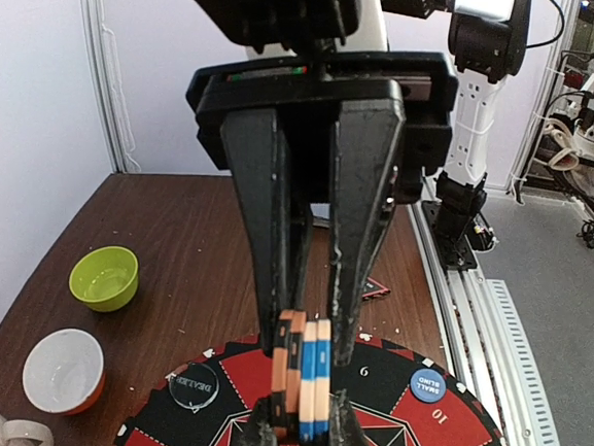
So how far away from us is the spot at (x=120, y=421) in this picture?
Around 13.1 inches.
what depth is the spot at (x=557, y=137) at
About 30.4 inches from the camera.
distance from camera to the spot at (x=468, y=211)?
Close to 21.8 inches.
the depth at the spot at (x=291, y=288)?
The spot at (x=291, y=288) sits about 4.3 inches away.
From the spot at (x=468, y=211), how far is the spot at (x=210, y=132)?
Just about 21.4 inches.
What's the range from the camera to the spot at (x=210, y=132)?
Depth: 4.8 inches.
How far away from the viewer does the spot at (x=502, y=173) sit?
The spot at (x=502, y=173) sits about 29.6 inches away.
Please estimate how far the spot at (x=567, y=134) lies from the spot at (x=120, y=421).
Just about 51.1 inches.
